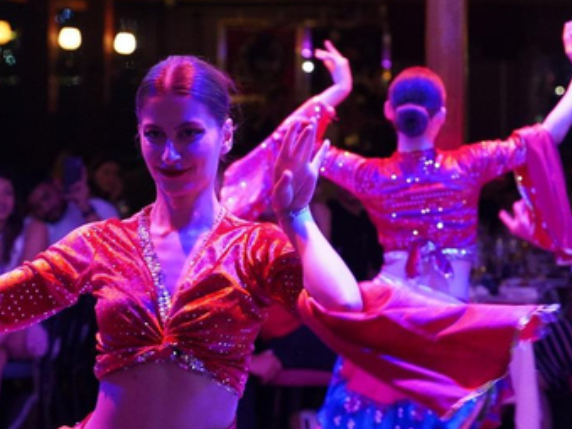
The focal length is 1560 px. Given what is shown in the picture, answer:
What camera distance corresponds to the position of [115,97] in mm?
18441

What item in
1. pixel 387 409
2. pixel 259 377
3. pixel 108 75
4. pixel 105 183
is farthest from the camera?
pixel 108 75

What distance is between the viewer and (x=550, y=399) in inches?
266

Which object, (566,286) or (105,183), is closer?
(566,286)

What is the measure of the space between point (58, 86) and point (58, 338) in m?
10.6

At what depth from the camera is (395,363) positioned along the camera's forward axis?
104 inches

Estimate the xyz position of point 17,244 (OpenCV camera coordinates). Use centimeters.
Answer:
(-117, 13, 678)

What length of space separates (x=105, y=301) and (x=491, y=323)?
64cm

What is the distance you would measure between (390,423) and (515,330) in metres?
1.90

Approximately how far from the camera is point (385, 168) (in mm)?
4664

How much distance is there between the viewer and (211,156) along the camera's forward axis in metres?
2.58

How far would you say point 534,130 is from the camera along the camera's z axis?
472 centimetres

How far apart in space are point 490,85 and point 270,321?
52.7ft

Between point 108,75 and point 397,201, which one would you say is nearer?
point 397,201

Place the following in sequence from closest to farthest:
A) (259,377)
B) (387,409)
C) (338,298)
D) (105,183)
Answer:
(338,298) < (387,409) < (259,377) < (105,183)

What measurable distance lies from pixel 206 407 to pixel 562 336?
13.3ft

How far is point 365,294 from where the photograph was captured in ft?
8.78

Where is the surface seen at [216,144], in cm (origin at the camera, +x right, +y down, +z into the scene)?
(-12, -12, 259)

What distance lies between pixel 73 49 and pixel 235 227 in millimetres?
14987

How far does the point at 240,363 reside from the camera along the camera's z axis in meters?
2.59

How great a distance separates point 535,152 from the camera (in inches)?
184

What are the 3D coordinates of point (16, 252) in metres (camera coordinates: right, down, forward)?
(-1.18, 0.17, 6.79)

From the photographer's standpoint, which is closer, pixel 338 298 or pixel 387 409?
pixel 338 298
